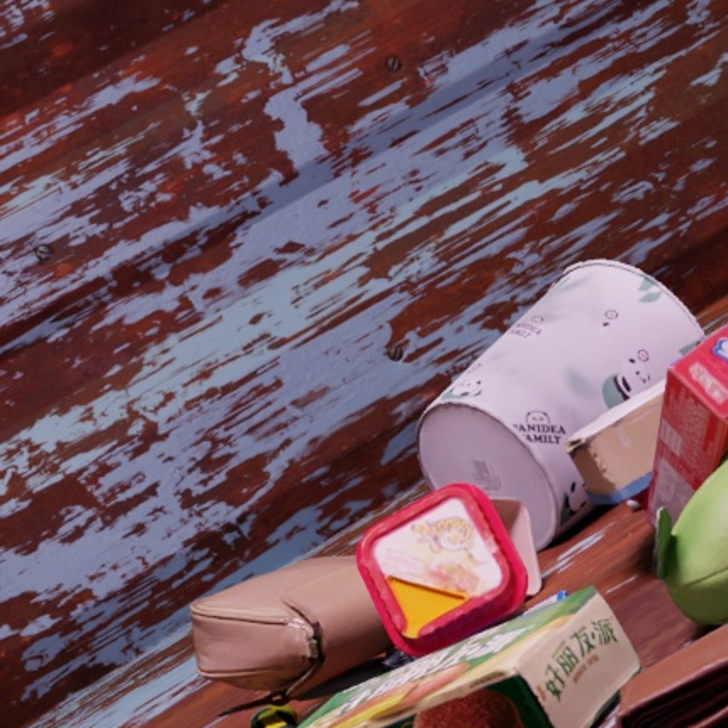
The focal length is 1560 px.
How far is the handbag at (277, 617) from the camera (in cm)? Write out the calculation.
Opposite edges: (197, 668), (373, 601)
True size parallel to the image plane: about 15.9 cm
Size in the image = sqrt((373 - 197)^2 + (668 - 601)^2) = 188 px
Depth = focal length * true size / size in the image = 1560 * 15.9 / 188 = 131.9 cm
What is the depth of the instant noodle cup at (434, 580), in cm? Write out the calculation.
Opposite edges: (374, 605), (509, 532)
True size parallel to the image plane: about 12.1 cm
Size in the image = sqrt((509 - 374)^2 + (605 - 532)^2) = 153 px
Depth = focal length * true size / size in the image = 1560 * 12.1 / 153 = 123.4 cm
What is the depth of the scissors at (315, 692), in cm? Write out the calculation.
Opposite edges: (220, 717), (401, 654)
True size parallel to the image plane: about 16.4 cm
Size in the image = sqrt((401 - 220)^2 + (717 - 654)^2) = 192 px
Depth = focal length * true size / size in the image = 1560 * 16.4 / 192 = 133.2 cm
